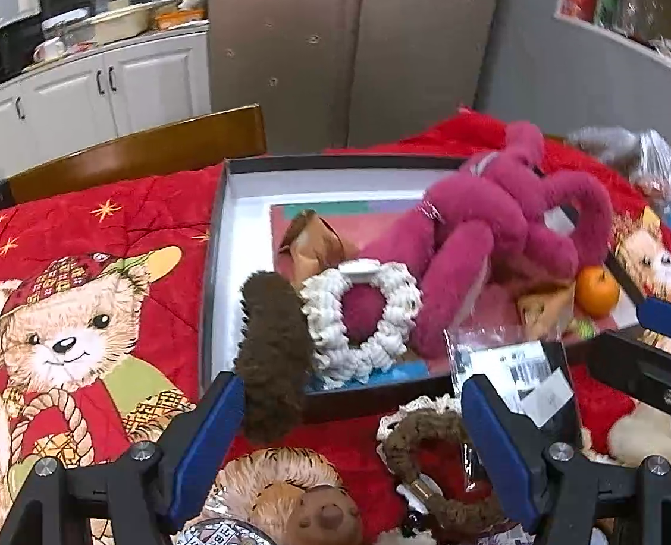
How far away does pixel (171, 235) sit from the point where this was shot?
~0.281 m
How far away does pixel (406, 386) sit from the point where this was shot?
~0.164 m
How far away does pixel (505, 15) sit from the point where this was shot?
~0.905 m
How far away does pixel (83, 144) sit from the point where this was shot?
~1.281 m
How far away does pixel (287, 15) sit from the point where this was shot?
~0.844 m
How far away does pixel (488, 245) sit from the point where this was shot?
~0.206 m
